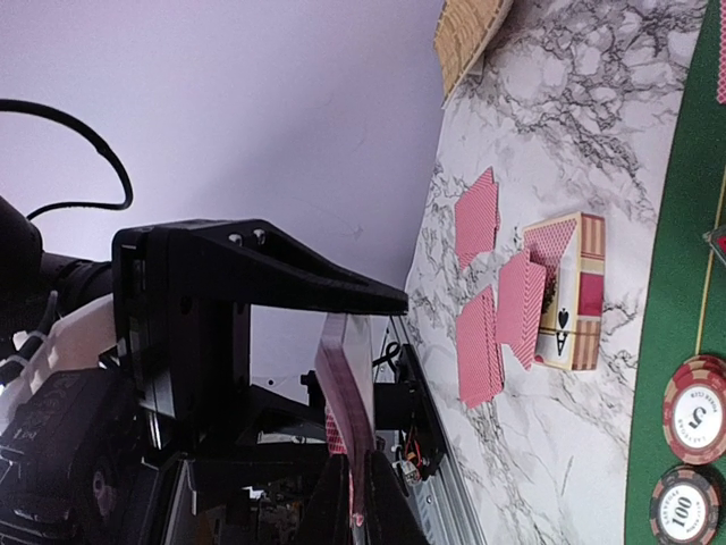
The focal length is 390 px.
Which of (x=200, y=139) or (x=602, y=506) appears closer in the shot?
(x=602, y=506)

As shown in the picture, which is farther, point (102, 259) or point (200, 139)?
point (102, 259)

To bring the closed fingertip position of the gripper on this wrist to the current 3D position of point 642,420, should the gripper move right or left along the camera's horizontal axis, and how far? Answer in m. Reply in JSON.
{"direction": "right", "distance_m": 0.142}

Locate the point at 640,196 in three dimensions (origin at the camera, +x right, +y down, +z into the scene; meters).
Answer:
(0.154, -0.039, 0.168)

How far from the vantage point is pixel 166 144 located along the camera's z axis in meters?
0.509

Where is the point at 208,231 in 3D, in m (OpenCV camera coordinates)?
(-0.048, -0.013, 0.123)

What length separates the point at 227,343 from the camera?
0.165 metres

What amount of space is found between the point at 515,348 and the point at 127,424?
23.5 centimetres

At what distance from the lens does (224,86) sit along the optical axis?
19.02 inches

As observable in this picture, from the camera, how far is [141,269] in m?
0.120

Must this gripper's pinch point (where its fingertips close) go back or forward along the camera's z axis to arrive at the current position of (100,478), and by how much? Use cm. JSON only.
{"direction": "back", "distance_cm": 2.4}

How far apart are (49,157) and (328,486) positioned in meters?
0.682

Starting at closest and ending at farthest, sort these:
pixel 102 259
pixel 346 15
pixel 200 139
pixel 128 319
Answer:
pixel 128 319 → pixel 346 15 → pixel 200 139 → pixel 102 259

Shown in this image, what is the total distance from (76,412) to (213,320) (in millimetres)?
82

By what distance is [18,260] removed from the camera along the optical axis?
120 millimetres

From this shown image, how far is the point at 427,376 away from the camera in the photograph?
0.471 meters

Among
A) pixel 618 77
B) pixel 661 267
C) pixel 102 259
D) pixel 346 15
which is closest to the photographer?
pixel 661 267

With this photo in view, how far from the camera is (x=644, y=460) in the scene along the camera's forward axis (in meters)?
0.139

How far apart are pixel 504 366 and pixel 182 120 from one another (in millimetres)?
511

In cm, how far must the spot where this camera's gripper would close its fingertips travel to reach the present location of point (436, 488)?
36.1

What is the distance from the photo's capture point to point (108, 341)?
0.121 metres

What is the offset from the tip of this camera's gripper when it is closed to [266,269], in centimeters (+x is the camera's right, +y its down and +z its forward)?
(-2.8, -5.2, 2.6)

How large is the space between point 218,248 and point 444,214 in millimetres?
393

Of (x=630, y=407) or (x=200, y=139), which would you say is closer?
(x=630, y=407)

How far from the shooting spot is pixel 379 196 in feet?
1.903

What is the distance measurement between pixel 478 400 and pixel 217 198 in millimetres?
451

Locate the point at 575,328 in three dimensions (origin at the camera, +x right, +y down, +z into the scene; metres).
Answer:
(0.123, 0.032, 0.191)
